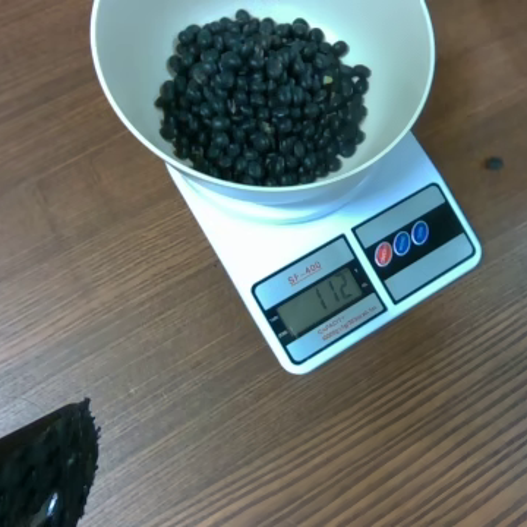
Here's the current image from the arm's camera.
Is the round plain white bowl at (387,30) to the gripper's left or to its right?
Right, judging by the image.

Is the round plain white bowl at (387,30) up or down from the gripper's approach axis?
Move the gripper up.

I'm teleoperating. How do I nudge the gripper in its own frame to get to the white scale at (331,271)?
Go 0.003 meters to the right, 0.062 meters down and 0.192 meters forward.

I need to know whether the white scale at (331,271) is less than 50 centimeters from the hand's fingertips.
yes

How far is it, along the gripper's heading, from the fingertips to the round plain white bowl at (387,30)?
0.236 meters.

